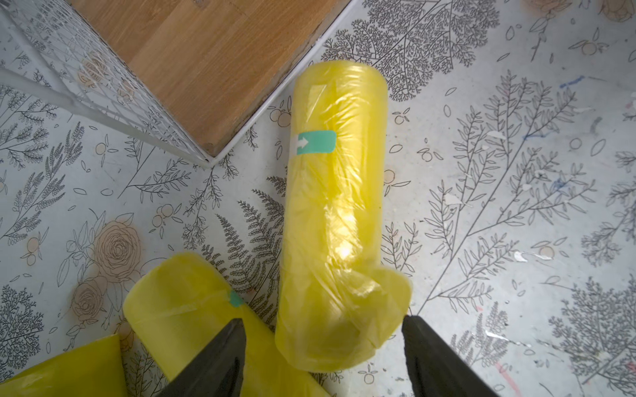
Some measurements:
If the yellow roll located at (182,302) swapped spots with whatever lies at the centre of the frame, would the yellow roll head left or right? Answer: right
Should the camera pan right to bring the yellow roll to the centre of the shot? Answer: no
